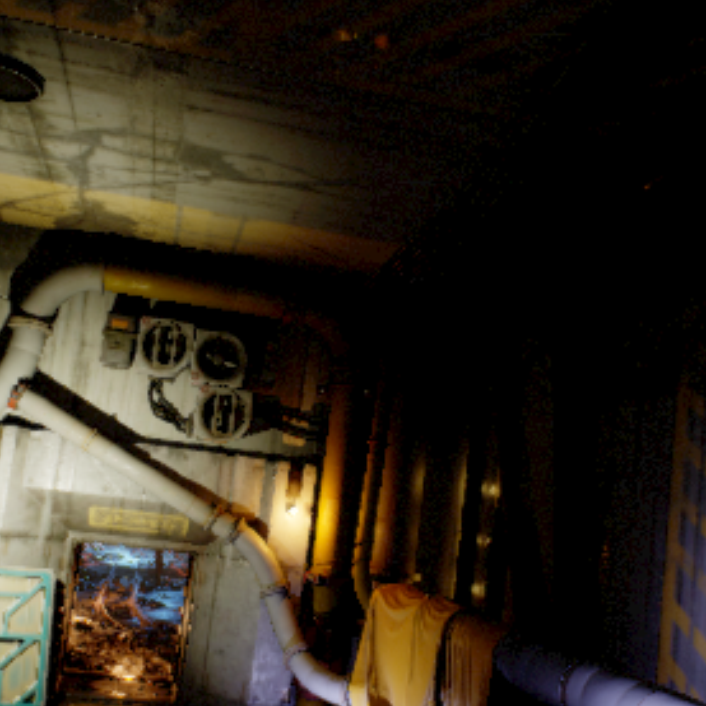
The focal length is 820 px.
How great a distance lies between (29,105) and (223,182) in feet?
7.83

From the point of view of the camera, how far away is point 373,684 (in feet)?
33.5

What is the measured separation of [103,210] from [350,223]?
3500 millimetres

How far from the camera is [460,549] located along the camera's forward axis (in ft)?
38.0

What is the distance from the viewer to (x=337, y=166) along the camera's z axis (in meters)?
9.25

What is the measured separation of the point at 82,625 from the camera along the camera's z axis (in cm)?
1696

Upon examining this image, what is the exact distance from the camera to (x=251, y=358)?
41.4ft

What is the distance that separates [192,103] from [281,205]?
2.59 metres

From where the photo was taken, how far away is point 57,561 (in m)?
11.9

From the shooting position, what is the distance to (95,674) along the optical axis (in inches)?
523

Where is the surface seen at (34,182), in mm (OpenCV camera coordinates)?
(-4191, -2206, 10586)

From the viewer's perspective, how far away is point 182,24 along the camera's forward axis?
681cm

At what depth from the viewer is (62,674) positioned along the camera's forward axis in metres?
13.1

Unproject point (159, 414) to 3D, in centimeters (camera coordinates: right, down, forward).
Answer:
(-305, 97, 1248)

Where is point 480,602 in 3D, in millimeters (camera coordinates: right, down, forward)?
(1734, 3486, 11214)
